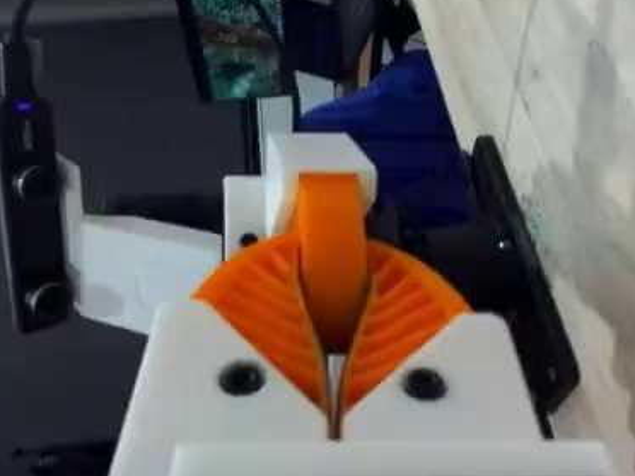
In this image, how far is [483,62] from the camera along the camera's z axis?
1.567ft

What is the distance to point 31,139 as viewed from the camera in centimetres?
31.6

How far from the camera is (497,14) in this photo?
1.445ft

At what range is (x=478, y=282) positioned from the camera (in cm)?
40.0

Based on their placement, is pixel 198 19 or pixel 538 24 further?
pixel 198 19

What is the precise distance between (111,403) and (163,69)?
1.388 metres

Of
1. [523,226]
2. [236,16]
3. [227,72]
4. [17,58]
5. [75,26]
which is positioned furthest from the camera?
[75,26]

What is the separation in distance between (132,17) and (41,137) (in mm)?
2359

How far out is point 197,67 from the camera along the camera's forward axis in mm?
2179

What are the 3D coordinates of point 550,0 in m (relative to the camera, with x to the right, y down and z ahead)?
(0.137, -0.140, 0.360)

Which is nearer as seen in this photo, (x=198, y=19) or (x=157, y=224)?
(x=157, y=224)

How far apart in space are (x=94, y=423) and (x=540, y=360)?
1143mm

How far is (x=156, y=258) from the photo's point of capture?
32.3 cm

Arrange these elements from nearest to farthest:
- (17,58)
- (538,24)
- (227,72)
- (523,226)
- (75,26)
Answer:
(17,58) → (538,24) → (523,226) → (227,72) → (75,26)

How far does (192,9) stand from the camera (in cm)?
199.3

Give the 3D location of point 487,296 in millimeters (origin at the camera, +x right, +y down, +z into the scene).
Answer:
(109, 37, 405)

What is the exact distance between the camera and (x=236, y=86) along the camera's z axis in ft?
7.434

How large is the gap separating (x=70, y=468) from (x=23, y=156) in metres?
1.083

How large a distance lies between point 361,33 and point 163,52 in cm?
150.6

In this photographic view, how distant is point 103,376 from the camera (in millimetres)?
1369

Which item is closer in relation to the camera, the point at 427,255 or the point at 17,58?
the point at 17,58

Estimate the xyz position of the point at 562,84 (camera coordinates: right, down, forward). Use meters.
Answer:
(0.141, -0.089, 0.355)

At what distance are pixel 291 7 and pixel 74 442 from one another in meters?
1.431
